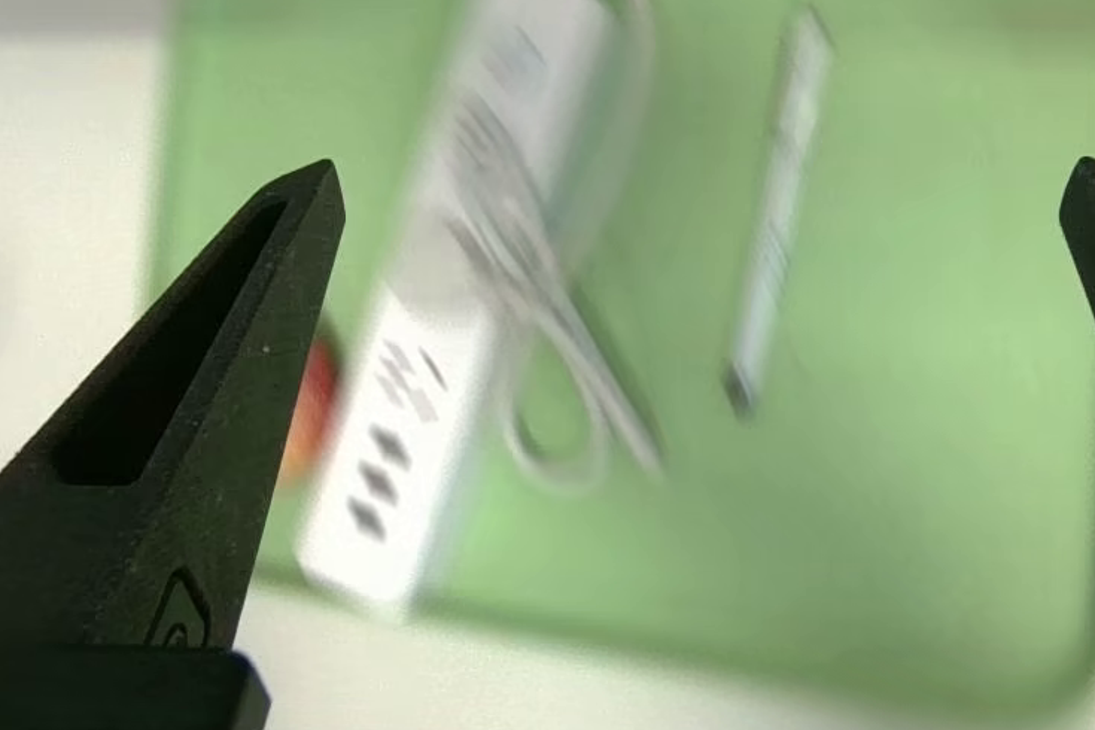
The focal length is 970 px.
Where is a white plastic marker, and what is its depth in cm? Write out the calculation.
Location: (809, 49)
Edge pixels: (742, 414), (814, 13)
Apparent size = sqrt((814 - 742)^2 + (414 - 13)^2) = 407 px
True size ≈ 14.6 cm
Depth = focal length * true size / apparent size = 970 * 14.6 / 407 = 34.8 cm
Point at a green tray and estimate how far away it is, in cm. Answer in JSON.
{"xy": [863, 551], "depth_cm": 33.4}
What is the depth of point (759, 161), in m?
0.351
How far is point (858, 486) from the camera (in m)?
0.335
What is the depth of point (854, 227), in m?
0.341
